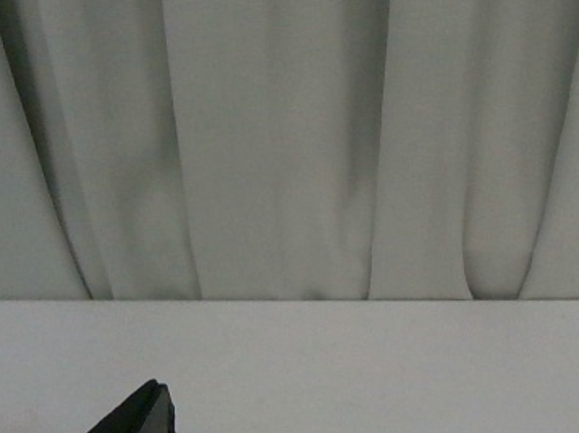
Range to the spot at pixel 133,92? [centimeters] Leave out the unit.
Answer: 48.6
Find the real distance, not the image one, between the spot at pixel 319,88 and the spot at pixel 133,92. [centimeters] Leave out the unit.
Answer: 13.7
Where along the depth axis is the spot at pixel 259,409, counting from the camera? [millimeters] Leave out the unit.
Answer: 469
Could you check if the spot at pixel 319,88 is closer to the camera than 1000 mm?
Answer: yes
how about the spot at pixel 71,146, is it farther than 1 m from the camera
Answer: no
